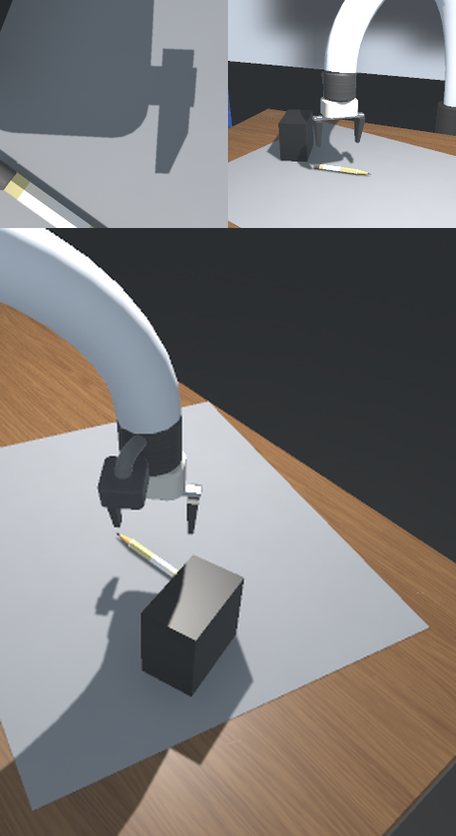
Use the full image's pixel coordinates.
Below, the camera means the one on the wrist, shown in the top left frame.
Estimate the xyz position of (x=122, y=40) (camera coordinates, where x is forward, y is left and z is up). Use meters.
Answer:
(0.151, -0.003, 0.031)

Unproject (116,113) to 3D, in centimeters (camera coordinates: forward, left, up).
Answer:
(15.5, -0.1, 0.0)

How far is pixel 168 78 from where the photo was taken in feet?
0.503

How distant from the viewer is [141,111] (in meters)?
0.155

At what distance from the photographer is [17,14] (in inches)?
5.90

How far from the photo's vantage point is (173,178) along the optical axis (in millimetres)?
159

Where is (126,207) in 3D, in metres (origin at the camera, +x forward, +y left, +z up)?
(0.161, -0.006, -0.044)

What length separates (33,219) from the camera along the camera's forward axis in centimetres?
16.1

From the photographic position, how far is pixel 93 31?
0.495 feet

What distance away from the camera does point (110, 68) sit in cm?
15.3

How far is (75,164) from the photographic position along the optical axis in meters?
0.158

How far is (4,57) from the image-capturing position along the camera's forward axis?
15.2 centimetres
